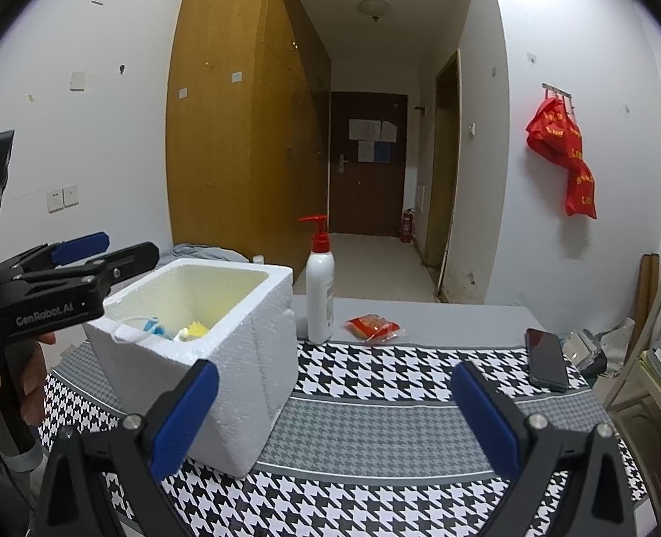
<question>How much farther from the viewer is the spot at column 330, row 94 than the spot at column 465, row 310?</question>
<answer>Approx. 2.77 m.</answer>
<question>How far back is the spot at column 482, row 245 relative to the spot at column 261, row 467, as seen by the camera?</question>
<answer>Approx. 1.16 m.</answer>
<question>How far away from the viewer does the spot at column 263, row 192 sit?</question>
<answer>Approx. 1.57 m.</answer>
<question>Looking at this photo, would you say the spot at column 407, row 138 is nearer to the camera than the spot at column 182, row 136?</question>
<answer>No.</answer>
